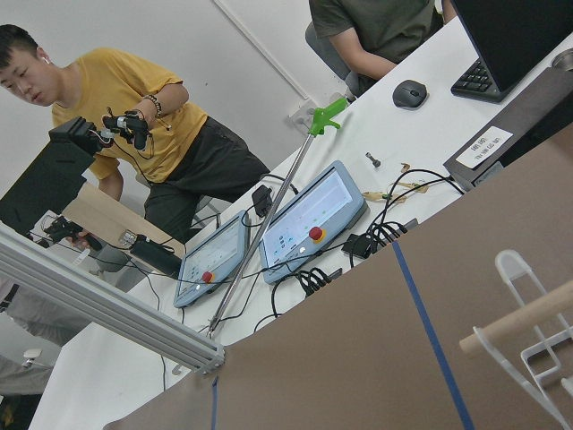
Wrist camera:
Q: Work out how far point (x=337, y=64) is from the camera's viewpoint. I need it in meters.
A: 1.616 m or so.
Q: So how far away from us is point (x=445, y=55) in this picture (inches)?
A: It's about 40.5 in away.
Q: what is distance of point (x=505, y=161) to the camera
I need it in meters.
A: Approximately 0.642 m.
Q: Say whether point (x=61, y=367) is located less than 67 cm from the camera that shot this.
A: no
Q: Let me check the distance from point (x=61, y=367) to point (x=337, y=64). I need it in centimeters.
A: Around 163.0 cm, point to point.
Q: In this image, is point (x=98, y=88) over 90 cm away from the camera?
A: yes
